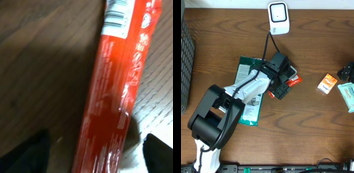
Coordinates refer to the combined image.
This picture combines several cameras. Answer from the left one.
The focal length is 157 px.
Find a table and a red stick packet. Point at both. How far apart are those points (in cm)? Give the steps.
Table: pixel (11, 63), depth ~ 9.0 cm
Red stick packet: pixel (114, 96), depth ~ 8.4 cm
Gap in the image plane ~ 6.2 cm
Depth gap = 9.0 - 8.4 = 0.6 cm
Straight-line distance = sqrt(gap in the image plane**2 + depth gap**2) = sqrt(6.2**2 + 0.6**2) = 6.2 cm
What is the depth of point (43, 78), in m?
0.092
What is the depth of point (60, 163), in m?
0.099
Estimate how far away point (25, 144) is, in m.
0.074
